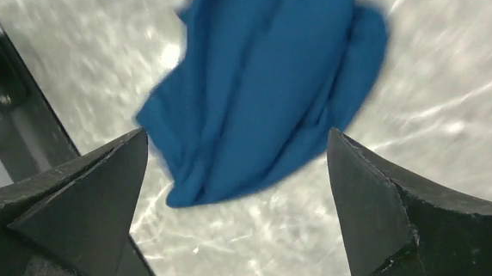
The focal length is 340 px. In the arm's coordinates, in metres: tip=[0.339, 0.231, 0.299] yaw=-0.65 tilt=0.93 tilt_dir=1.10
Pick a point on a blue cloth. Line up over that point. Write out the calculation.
Blue cloth: at (279, 66)
Going straight down, the gripper lands at: (297, 118)
Gap right in the image ≈ -0.020 m
Gap up in the image ≈ 0.063 m
Image right, in the arm's axes = (cos(yaw), sin(yaw)) = (cos(-0.65), sin(-0.65)) = (0.796, -0.605)
Image up, in the arm's axes = (-sin(yaw), cos(yaw)) = (0.605, 0.796)
Move = gap right * image right + gap up * image up = -0.020 * (0.796, -0.605) + 0.063 * (0.605, 0.796) = (0.022, 0.062) m
Target = tip + move = (0.339, 0.231) + (0.022, 0.062) = (0.361, 0.293) m
Length of the move = sqrt(0.022^2 + 0.062^2) = 0.066 m
Already lined up (within 0.02 m)? 0.066 >= 0.02, so no
